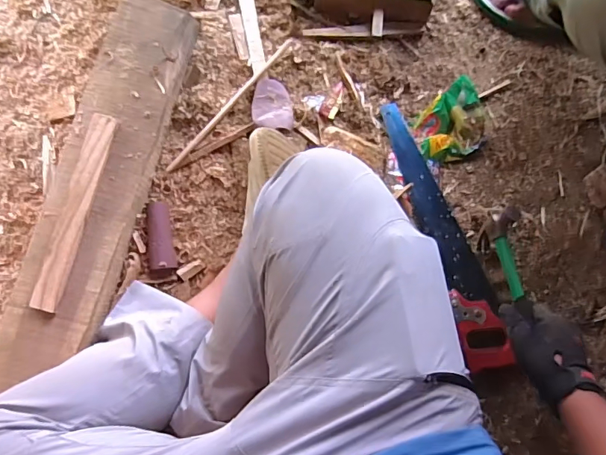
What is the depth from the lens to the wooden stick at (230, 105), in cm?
73.4
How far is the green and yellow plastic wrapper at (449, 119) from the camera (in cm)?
75.1
